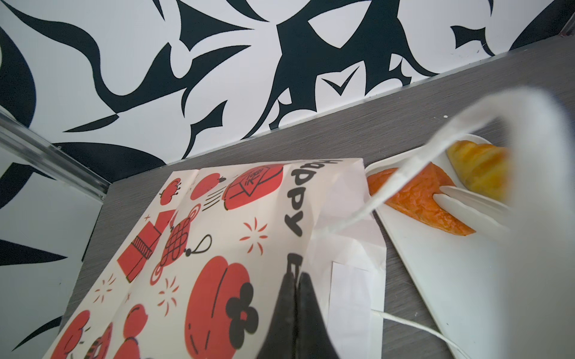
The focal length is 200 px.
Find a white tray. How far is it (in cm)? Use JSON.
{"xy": [454, 266], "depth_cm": 25.2}
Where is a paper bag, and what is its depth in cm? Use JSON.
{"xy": [182, 296], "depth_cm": 12.6}
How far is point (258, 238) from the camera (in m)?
0.118
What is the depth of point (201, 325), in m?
0.110
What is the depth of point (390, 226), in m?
0.292
